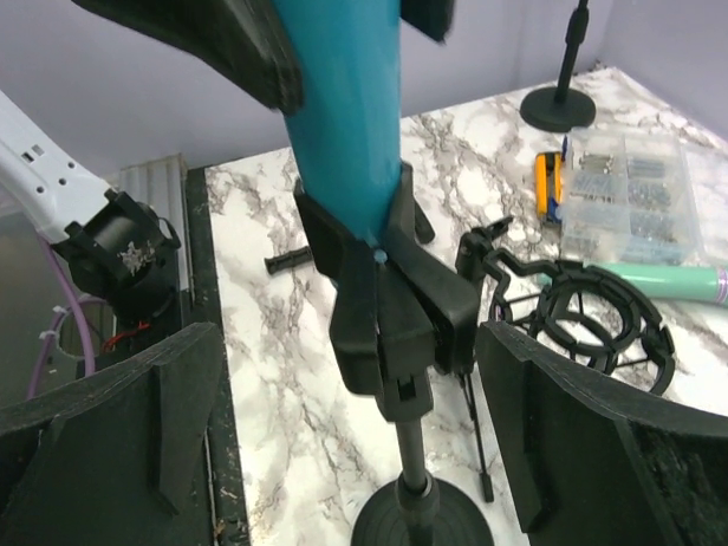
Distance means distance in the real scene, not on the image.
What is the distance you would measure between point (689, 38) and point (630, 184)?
267 millimetres

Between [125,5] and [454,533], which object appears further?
[454,533]

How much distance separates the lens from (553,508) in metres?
0.090

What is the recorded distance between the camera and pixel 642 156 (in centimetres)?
61.2

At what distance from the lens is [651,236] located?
51.0 centimetres

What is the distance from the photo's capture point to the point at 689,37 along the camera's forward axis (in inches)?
25.69

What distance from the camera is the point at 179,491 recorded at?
0.114 metres

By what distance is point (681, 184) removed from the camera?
57.3 centimetres

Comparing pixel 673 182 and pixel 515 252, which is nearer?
pixel 515 252

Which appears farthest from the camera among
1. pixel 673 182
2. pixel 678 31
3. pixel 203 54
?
pixel 678 31

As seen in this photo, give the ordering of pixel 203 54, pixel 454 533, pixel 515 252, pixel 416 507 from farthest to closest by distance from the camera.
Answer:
1. pixel 515 252
2. pixel 454 533
3. pixel 416 507
4. pixel 203 54

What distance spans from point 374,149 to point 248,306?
427 mm

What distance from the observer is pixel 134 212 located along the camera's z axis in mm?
441

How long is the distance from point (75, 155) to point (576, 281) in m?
0.707

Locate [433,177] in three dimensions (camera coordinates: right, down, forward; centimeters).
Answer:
(9.5, -13.1, 64.0)

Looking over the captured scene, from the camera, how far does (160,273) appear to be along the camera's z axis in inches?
20.49

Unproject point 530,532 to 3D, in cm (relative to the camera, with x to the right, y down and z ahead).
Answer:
(3.7, 5.8, 10.3)

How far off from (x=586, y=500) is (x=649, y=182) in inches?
24.65

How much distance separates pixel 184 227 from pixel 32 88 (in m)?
0.260

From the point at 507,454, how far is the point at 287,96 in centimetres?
10.1

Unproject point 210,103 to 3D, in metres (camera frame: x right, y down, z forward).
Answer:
(-0.225, -0.249, 0.678)

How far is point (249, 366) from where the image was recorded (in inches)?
18.79

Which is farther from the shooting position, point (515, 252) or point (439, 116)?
point (439, 116)
